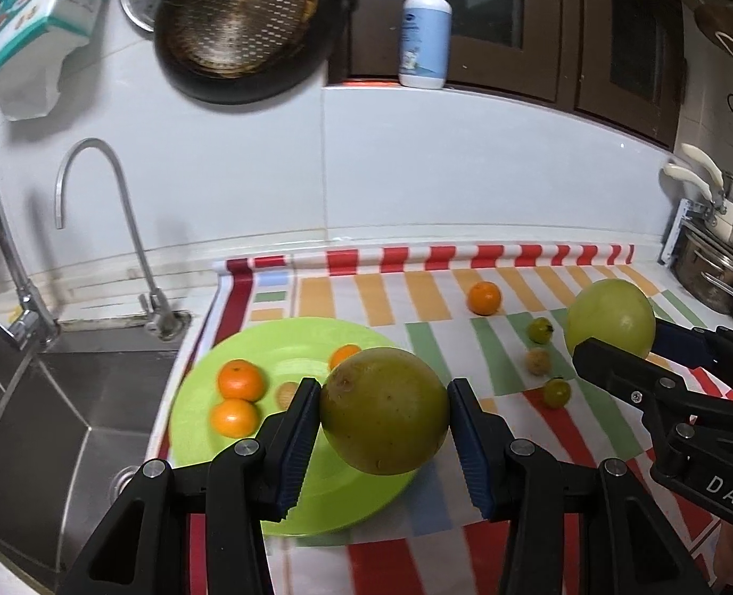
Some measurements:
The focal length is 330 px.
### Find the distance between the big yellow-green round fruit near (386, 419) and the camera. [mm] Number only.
94

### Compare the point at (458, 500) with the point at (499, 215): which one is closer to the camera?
point at (458, 500)

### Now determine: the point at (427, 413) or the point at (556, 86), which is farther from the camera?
point at (556, 86)

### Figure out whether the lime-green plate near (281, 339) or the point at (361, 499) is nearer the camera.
point at (361, 499)

